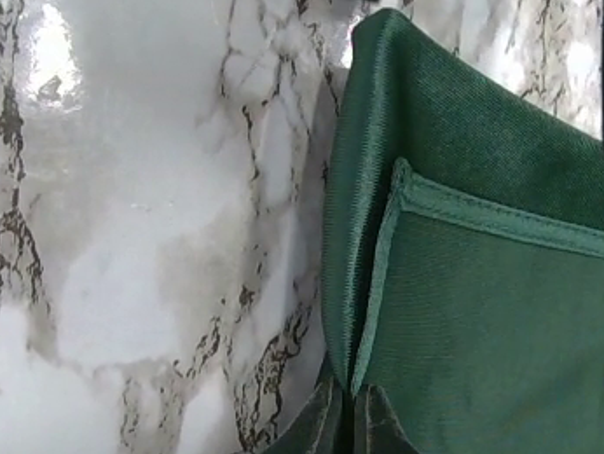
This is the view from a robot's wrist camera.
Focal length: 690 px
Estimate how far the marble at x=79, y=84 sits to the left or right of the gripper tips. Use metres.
left by 0.057
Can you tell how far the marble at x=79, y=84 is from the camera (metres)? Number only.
0.143
